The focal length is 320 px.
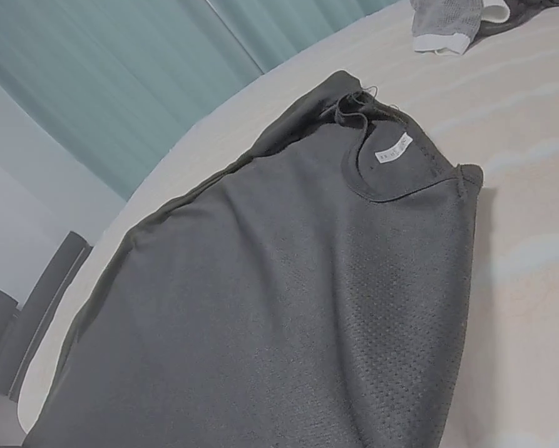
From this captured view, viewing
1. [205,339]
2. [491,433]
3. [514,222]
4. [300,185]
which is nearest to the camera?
[491,433]

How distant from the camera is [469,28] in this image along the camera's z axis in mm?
325

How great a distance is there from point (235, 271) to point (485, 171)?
0.190m

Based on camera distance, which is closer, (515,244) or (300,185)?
(515,244)

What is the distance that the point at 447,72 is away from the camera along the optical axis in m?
0.306

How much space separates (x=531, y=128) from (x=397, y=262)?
0.132 meters

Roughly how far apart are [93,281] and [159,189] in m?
0.281

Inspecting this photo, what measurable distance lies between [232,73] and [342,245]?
1932 millimetres

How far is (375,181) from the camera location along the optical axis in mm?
217

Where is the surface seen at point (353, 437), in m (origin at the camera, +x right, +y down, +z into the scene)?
(0.024, 0.077, 0.100)

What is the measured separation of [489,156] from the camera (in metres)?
0.171

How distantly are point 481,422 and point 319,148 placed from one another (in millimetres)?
288

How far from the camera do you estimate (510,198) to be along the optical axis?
0.138 meters

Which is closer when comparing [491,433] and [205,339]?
[491,433]

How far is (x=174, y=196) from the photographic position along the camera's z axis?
679mm

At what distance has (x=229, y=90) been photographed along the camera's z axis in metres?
1.960

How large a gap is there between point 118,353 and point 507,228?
37.7cm

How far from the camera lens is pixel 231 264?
272 mm

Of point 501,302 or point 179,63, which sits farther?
point 179,63

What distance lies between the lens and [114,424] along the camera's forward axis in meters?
0.248

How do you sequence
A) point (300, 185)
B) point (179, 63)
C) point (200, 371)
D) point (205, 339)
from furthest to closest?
1. point (179, 63)
2. point (300, 185)
3. point (205, 339)
4. point (200, 371)

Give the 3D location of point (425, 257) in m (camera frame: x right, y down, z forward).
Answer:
(0.062, 0.013, 0.130)

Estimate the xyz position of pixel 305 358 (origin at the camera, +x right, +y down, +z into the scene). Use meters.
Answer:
(0.010, 0.062, 0.146)
